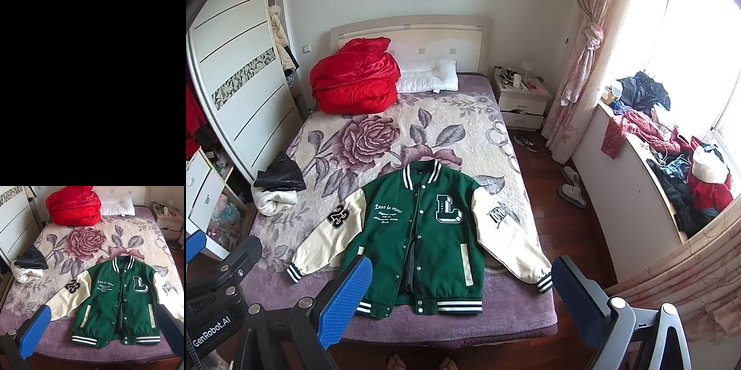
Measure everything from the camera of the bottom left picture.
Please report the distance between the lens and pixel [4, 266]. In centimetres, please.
172.7 cm

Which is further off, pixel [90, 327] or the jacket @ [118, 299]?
the jacket @ [118, 299]

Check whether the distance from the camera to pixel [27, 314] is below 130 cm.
yep

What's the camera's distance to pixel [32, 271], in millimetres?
1015 mm

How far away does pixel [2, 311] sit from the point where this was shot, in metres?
0.901 m

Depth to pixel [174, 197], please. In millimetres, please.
1435 mm

